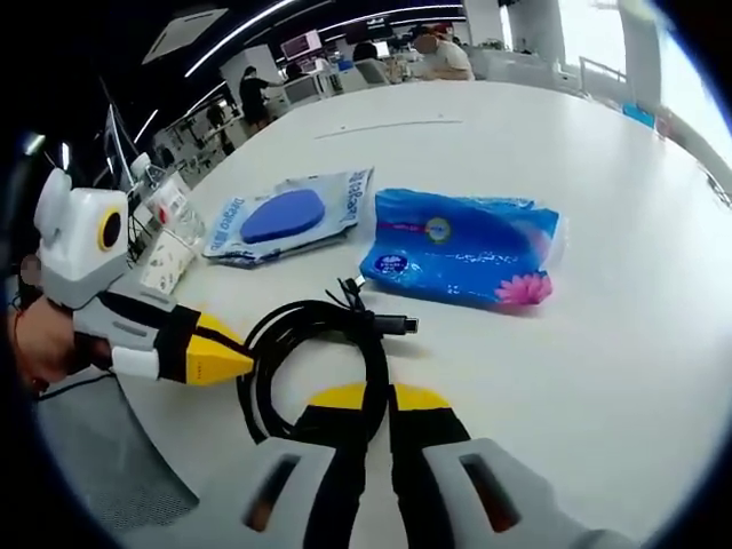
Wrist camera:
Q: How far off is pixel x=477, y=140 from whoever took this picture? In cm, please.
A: 28.3 cm
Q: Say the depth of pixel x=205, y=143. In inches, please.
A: 131.2 in
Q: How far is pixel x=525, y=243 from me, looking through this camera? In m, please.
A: 0.142 m
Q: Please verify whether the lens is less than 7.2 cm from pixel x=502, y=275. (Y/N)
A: N
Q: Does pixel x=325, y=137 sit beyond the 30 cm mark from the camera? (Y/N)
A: Y
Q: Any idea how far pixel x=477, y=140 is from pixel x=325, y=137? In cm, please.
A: 29.5 cm
